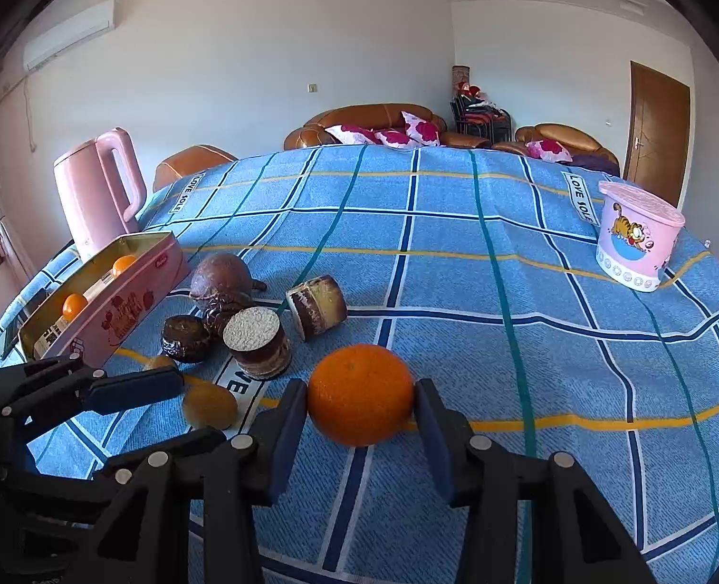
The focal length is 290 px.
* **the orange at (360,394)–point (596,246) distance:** 0.320 m.
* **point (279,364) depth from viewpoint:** 0.153 m.
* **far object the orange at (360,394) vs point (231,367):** Point (231,367).
